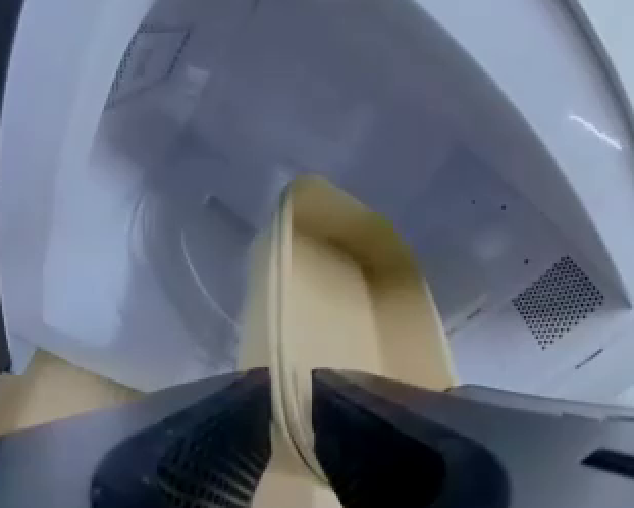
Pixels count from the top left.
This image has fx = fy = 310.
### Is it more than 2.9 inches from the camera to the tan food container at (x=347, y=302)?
Yes

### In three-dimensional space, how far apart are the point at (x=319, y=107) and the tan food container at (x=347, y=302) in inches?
9.5 inches

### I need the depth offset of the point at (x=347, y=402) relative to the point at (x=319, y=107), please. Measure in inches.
-9.2 inches

